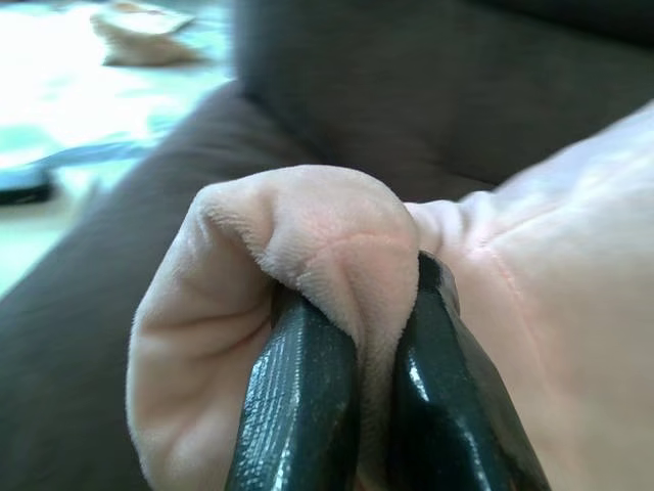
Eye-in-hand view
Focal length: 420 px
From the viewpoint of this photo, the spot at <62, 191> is 28 inches away.
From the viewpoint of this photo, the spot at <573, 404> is 4 inches away.
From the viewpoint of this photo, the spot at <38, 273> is 12 inches away.
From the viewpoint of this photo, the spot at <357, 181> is 3 inches away.
